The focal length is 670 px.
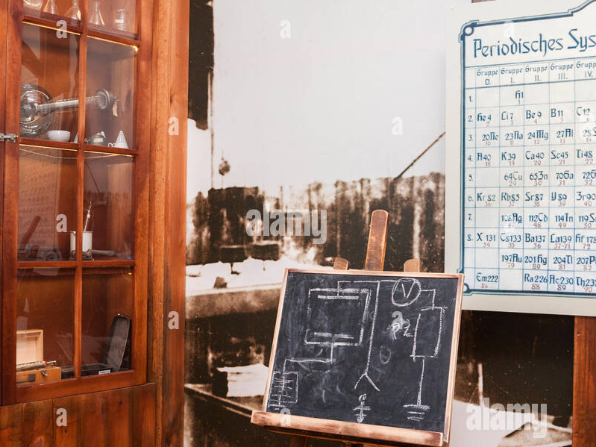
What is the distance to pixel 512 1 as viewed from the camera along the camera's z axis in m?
2.23

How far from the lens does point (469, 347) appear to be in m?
2.36

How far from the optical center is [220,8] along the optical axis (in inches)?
119

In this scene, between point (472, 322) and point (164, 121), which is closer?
point (472, 322)

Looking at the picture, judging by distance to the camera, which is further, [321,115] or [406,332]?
[321,115]

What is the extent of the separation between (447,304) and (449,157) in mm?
536

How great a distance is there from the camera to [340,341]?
2109 mm

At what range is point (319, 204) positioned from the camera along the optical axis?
2719 millimetres

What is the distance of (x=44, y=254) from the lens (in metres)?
2.54

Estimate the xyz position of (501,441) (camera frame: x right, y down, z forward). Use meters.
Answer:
(0.70, 0.75, 2.28)

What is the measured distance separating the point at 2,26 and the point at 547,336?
2.19 metres

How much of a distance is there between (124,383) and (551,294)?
1698 millimetres

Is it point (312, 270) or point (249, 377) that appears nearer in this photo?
point (312, 270)

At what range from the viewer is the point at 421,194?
8.17 feet

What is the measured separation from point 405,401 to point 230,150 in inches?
57.1

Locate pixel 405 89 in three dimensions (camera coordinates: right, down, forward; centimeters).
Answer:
(40, -50, 256)

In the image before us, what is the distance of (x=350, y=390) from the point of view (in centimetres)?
201

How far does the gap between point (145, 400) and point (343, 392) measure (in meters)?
1.12

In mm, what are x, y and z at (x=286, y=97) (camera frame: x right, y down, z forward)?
(-48, -526, 2832)

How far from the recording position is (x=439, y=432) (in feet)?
6.01

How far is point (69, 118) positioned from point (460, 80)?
1.49 meters
